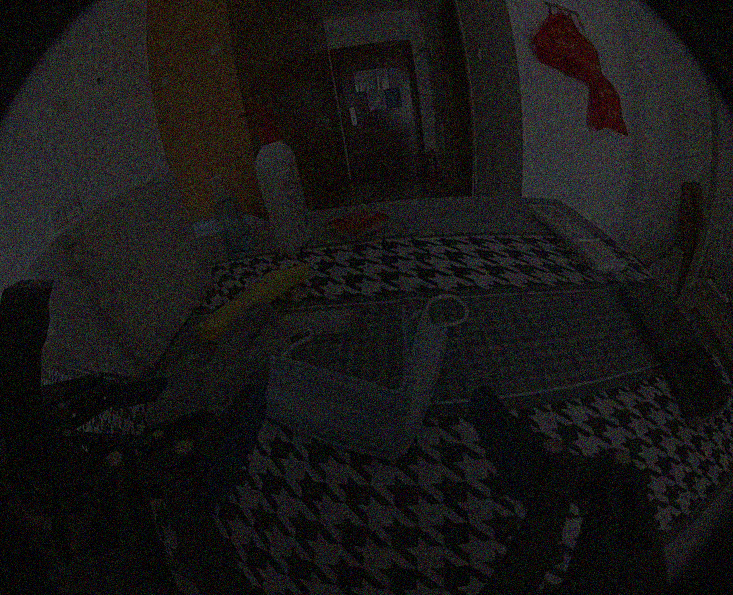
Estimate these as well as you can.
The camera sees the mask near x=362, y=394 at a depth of 12.6 cm.
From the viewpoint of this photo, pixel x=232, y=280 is 32.4 cm away.
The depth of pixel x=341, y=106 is 284.6 cm.
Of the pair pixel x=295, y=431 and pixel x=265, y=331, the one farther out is pixel x=265, y=331.
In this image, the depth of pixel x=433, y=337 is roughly 16.1 cm.
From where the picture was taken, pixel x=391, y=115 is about 288.8 cm away.
